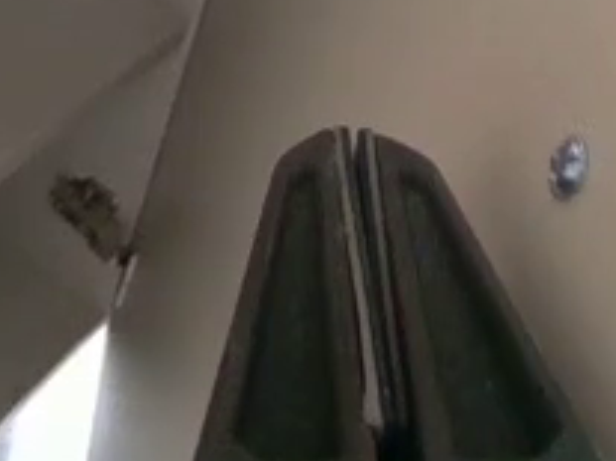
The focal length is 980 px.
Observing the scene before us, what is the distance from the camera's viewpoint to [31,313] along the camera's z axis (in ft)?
2.302

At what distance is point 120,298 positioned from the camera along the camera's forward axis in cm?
64.6

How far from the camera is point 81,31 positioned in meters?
0.486

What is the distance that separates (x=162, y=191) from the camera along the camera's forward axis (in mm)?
519

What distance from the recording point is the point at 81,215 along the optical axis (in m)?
0.626

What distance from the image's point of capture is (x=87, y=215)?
0.624 metres

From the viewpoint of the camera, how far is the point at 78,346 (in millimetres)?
702

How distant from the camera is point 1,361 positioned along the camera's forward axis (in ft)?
2.202
